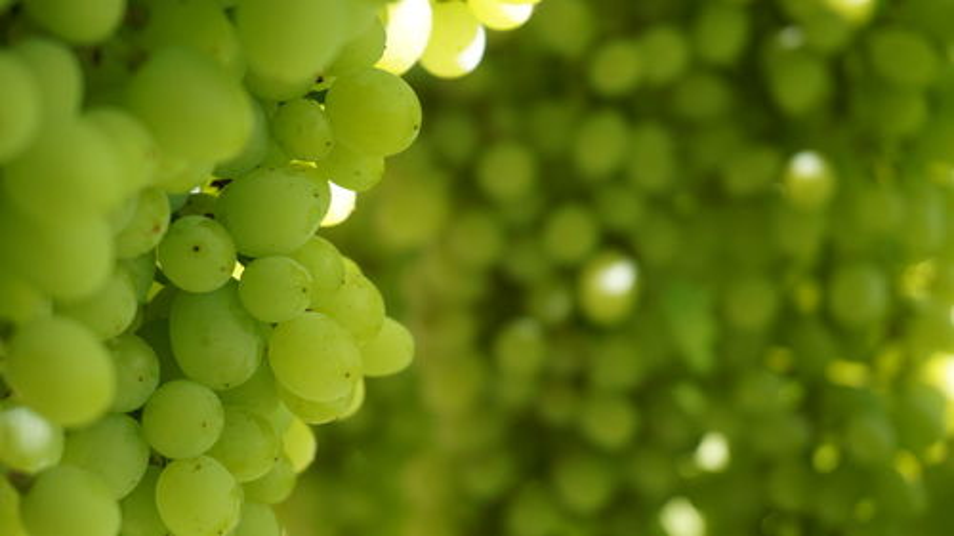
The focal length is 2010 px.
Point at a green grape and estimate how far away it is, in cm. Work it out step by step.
Location: (189, 105)
Edges: (140, 67), (243, 145)
Apparent span = sqrt((243 - 140)^2 + (145 - 67)^2) = 129 px
Real span: about 1.7 cm
Distance = focal length * real span / apparent span = 2010 * 1.7 / 129 = 26.5 cm
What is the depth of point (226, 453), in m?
0.296
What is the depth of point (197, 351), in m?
0.291
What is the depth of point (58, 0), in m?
0.256
